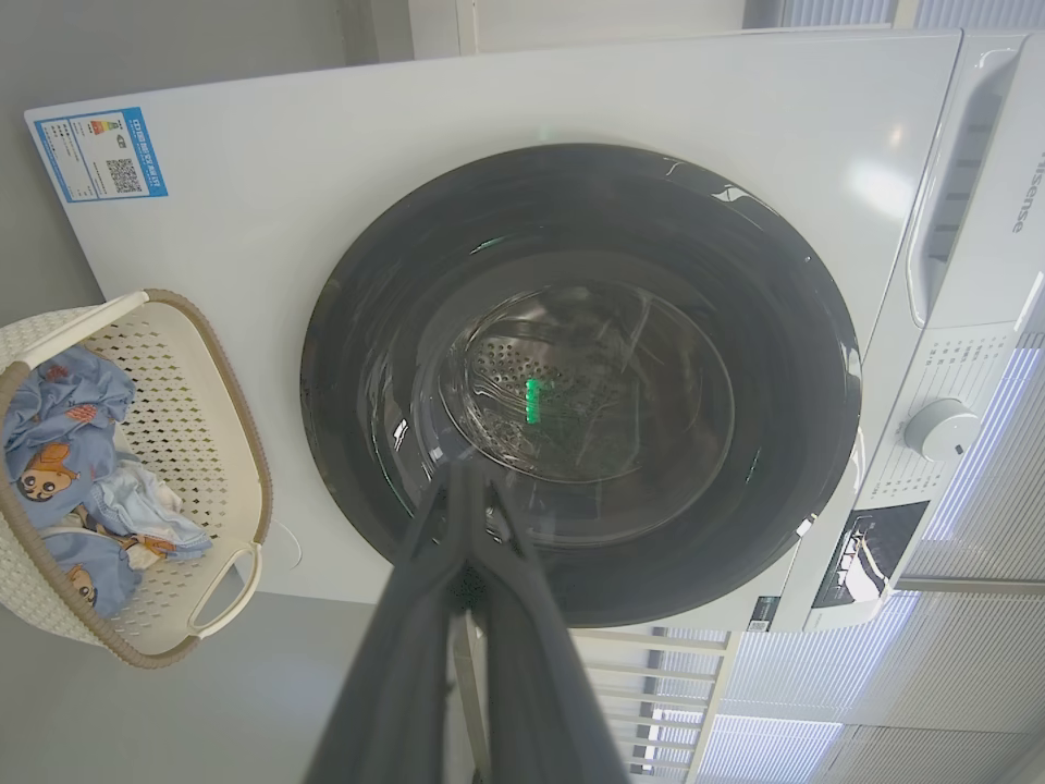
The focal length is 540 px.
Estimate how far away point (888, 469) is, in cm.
47.4
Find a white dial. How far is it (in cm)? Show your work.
Location: (939, 427)
Endpoints: (921, 455), (963, 404)
Apparent size = √((963 − 921)² + (455 − 404)²) = 66 px
Real size ≈ 5.2 cm
Distance = focal length × real size / apparent size = 540 × 5.2 / 66 = 42.5 cm
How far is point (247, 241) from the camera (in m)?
0.448
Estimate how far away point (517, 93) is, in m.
0.366
